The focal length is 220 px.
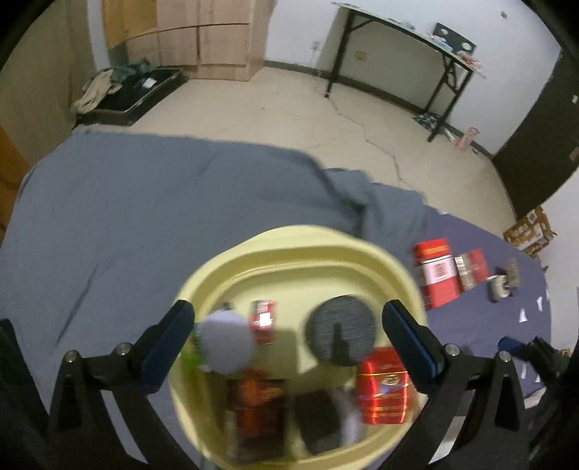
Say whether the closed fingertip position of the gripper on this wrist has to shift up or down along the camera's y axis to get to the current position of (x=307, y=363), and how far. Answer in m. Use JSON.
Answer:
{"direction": "down", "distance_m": 0.087}

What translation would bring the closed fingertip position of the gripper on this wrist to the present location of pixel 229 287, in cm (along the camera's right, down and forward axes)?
(-5.3, 1.3, 6.4)

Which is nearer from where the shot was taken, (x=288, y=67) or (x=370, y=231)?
(x=370, y=231)

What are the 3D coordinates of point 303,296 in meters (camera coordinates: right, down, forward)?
(0.016, 0.061, 0.214)

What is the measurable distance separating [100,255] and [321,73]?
193.9 centimetres

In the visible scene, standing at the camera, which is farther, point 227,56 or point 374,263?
point 227,56

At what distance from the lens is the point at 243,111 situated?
3.566 ft

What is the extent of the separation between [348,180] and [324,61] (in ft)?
5.793

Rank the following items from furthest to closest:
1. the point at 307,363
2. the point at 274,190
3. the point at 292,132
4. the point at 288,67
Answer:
the point at 288,67, the point at 292,132, the point at 274,190, the point at 307,363

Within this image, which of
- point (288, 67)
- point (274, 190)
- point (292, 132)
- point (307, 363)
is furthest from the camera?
point (288, 67)

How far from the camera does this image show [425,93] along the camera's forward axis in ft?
4.337

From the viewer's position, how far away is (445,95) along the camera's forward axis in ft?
4.115

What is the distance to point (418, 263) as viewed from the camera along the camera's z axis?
9.65 inches

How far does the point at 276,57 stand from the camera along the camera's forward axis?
139.4cm

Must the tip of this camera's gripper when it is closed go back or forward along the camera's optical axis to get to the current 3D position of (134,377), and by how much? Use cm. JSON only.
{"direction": "back", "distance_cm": 8.2}

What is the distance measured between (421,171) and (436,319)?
1.145m

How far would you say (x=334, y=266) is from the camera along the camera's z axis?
0.721ft

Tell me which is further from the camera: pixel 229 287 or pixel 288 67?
pixel 288 67

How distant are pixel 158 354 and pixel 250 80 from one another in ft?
5.669

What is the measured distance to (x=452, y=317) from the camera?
22.8 centimetres

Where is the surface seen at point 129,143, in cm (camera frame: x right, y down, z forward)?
(-26.1, -15.2, 27.1)

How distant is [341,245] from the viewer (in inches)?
8.08

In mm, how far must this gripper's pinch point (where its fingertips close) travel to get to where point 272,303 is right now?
82

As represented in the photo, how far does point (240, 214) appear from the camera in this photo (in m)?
0.251

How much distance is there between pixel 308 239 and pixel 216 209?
0.120m

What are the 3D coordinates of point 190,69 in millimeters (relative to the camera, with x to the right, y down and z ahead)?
(-724, -1244, 1168)

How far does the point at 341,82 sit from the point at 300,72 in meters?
0.356
